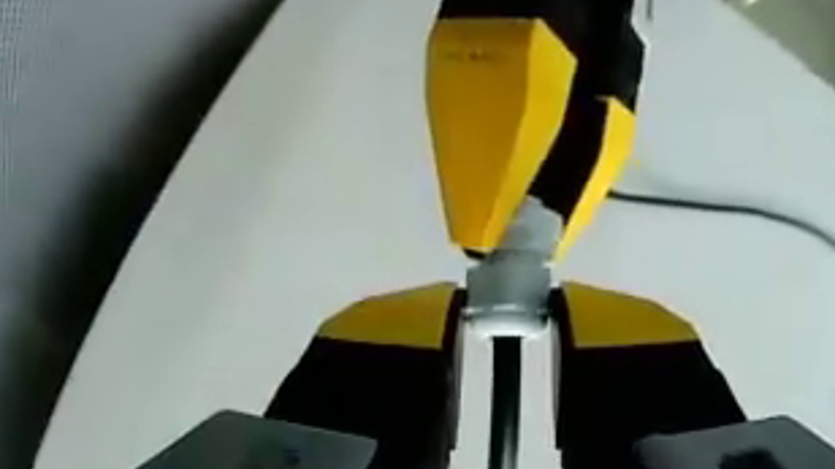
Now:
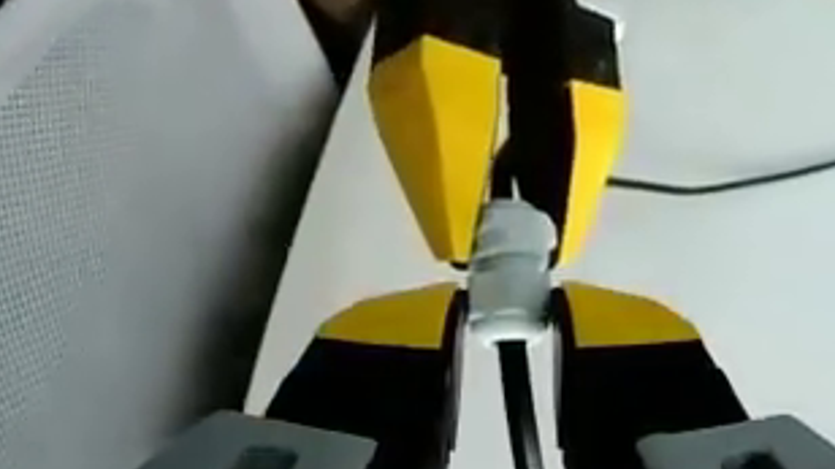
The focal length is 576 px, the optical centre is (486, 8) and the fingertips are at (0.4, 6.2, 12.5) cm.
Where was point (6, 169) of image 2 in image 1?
out of view
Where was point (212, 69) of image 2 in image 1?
out of view
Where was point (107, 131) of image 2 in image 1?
out of view
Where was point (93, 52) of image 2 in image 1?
out of view
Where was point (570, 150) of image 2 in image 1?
[593, 161]
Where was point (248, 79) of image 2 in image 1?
out of view
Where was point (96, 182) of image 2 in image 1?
[6, 7]
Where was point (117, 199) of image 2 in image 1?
[27, 29]
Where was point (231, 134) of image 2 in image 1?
out of view
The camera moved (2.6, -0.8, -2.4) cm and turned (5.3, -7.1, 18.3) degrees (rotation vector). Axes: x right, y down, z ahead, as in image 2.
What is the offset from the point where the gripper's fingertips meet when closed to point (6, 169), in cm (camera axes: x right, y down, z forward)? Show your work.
Same point in image 1: out of view, so can't triangulate
Depth ≈ 18.1 cm
Right of the camera ≈ -21.3 cm
Down from the camera ≈ 7.1 cm
From the fingertips = (right, down, depth) - fingertips = (-21.3, 7.1, 18.1) - (0.4, 6.2, 12.5) = (-21.7, 0.9, 5.6) cm
Between the fingers? no
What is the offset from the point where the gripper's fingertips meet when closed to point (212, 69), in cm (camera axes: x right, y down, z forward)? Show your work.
Same point in image 1: out of view, so can't triangulate
Depth ≈ 31.7 cm
Right of the camera ≈ -16.5 cm
Down from the camera ≈ 3.6 cm
From the fingertips = (right, down, depth) - fingertips = (-16.5, 3.6, 31.7) - (0.4, 6.2, 12.5) = (-16.9, -2.6, 19.2) cm
Between the fingers? no
